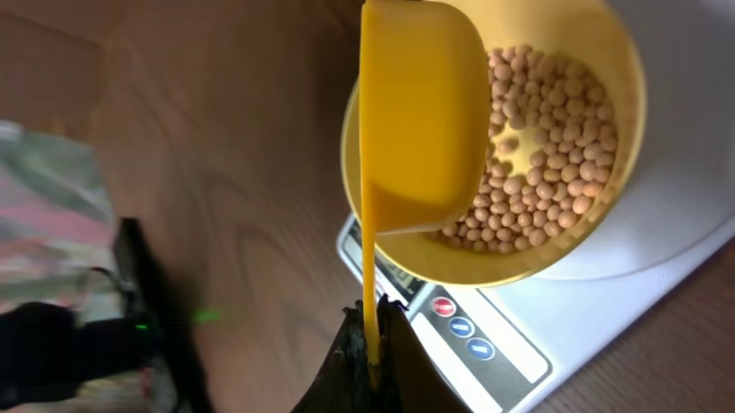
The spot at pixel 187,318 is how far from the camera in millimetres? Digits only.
434
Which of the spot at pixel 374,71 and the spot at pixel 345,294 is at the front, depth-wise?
spot at pixel 374,71
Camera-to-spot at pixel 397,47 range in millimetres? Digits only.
91
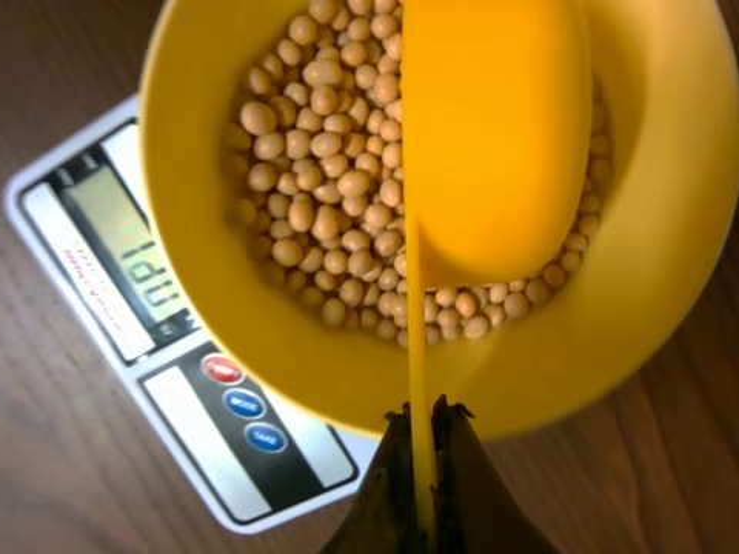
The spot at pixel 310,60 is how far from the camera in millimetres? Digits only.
155
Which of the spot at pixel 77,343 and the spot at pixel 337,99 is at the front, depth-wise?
spot at pixel 337,99
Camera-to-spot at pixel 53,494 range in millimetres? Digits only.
213
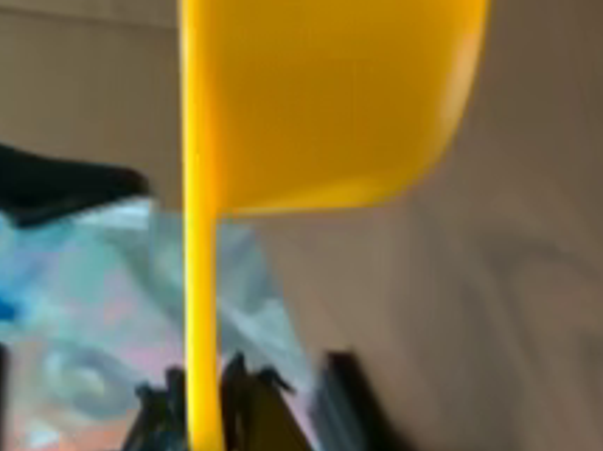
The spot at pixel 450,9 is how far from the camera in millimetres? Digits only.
96
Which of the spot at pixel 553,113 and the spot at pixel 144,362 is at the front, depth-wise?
spot at pixel 553,113
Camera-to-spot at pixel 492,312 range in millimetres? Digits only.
534
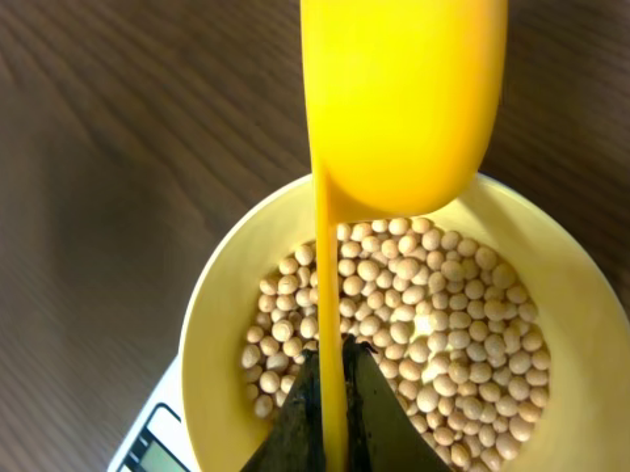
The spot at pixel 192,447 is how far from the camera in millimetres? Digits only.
123
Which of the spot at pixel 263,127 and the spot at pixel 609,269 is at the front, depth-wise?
spot at pixel 609,269
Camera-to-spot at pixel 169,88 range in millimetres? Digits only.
232
